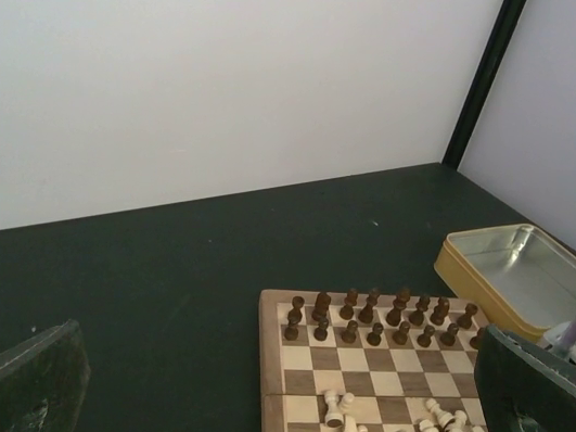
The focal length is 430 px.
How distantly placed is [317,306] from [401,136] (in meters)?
0.529

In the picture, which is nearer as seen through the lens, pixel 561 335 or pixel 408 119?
pixel 561 335

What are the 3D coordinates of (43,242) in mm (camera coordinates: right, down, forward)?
(-337, 37, 578)

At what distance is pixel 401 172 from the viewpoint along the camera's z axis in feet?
2.926

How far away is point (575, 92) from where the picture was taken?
0.745 meters

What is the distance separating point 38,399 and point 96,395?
39.3cm

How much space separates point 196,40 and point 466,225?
0.546 metres

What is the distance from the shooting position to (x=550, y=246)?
0.658 metres

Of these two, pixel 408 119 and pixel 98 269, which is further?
pixel 408 119

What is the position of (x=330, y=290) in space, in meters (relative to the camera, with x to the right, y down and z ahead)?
(0.057, 0.100, 0.580)

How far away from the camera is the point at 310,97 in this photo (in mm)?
736

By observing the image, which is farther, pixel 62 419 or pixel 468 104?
pixel 468 104

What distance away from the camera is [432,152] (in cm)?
97.6

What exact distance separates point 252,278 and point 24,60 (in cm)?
39.7

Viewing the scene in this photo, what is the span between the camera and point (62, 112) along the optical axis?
1.859ft

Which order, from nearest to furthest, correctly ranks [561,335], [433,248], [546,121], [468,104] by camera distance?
1. [561,335]
2. [433,248]
3. [546,121]
4. [468,104]

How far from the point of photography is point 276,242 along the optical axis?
0.646 m

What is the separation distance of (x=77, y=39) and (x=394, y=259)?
53.1 centimetres

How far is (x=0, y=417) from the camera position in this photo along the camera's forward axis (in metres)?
0.068

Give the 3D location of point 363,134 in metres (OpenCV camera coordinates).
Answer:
(0.151, -0.163, 0.845)

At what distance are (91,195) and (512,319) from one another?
2.019ft

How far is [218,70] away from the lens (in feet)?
2.074

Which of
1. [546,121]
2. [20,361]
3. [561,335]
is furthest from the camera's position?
[546,121]
